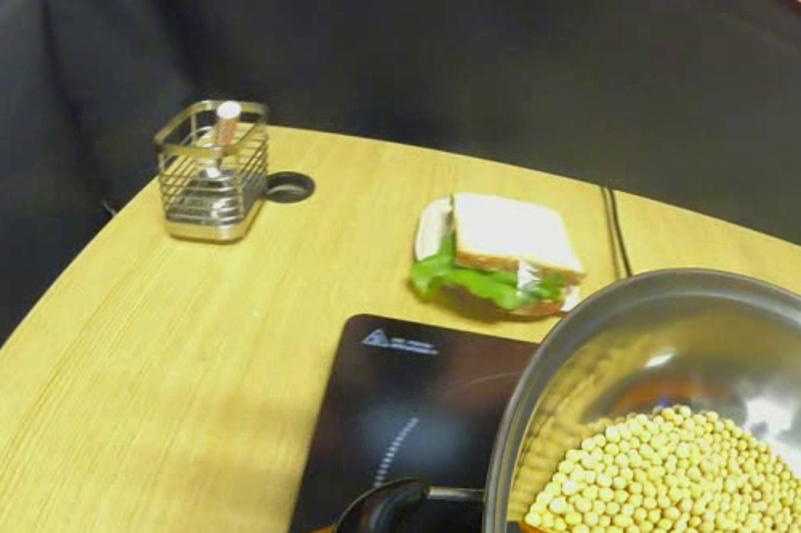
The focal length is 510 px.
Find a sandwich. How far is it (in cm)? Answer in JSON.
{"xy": [494, 248], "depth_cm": 40.3}
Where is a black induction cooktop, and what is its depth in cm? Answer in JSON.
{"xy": [438, 397], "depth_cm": 27.6}
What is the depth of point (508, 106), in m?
0.594
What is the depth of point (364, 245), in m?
0.456
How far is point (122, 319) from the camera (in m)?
0.334
